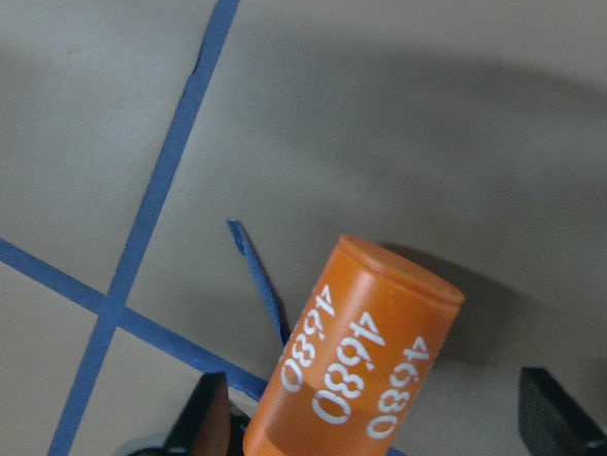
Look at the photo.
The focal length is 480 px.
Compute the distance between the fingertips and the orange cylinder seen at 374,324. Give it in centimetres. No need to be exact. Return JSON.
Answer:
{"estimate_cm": 3}
